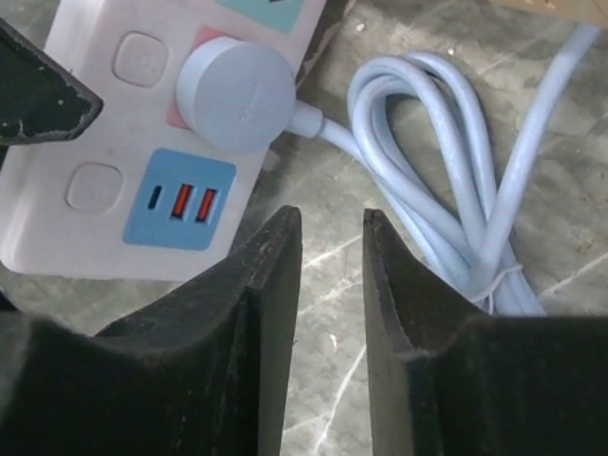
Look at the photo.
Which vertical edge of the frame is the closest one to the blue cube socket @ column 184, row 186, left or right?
Left
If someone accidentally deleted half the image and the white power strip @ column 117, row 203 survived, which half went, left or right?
Right
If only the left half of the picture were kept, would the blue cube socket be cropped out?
No
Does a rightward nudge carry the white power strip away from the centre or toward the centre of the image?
Toward the centre
